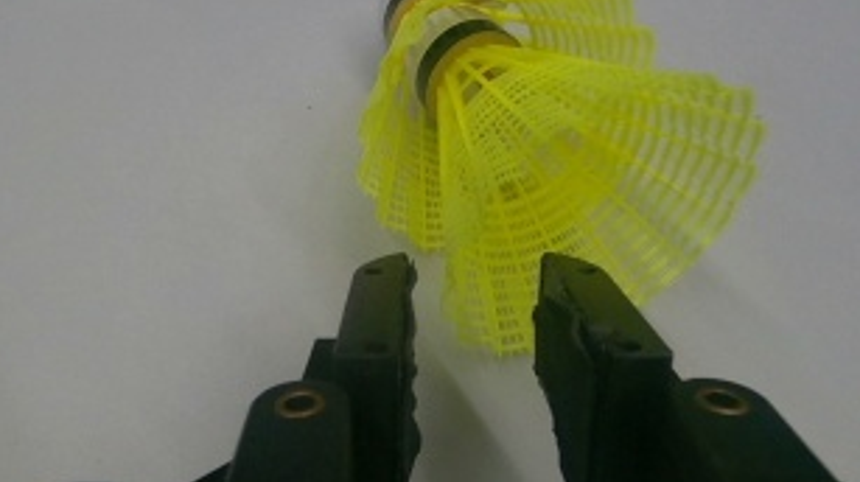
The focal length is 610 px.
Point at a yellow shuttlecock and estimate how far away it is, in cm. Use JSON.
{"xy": [502, 135], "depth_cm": 11.6}
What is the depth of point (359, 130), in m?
0.161
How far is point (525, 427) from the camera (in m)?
0.124
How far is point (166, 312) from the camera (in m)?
0.129
